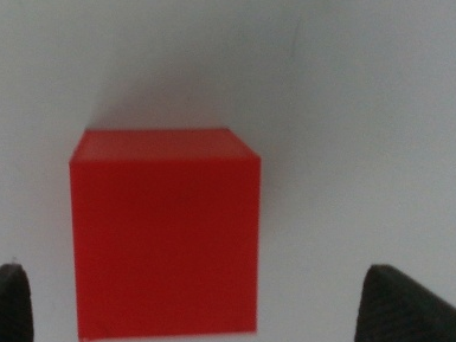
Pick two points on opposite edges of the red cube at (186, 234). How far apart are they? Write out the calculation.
Real span: about 4.7 cm
Endpoints: (74, 238), (257, 233)
Span in the image = sqrt((257 - 74)^2 + (238 - 233)^2) = 183 px
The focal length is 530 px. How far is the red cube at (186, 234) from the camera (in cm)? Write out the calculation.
Depth = focal length * real span / span in the image = 530 * 4.7 / 183 = 13.6 cm
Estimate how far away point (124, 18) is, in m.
0.170
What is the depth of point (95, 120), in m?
0.175
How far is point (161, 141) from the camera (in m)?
0.158
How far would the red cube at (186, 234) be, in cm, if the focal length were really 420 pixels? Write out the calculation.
Depth = focal length * real span / span in the image = 420 * 4.7 / 183 = 10.8 cm
